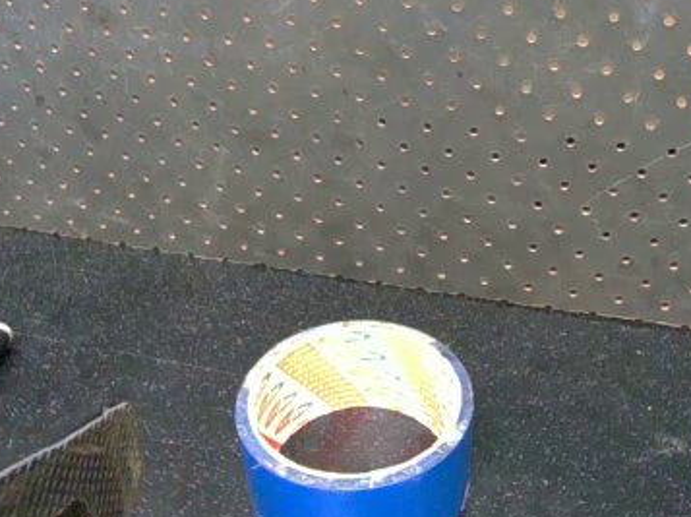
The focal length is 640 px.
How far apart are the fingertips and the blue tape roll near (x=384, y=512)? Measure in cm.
14.3 cm

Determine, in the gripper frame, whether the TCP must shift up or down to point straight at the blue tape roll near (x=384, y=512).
down

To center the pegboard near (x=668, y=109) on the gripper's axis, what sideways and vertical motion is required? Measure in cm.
right: 11.4 cm, then down: 2.9 cm

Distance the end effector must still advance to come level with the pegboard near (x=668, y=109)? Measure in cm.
23.0 cm

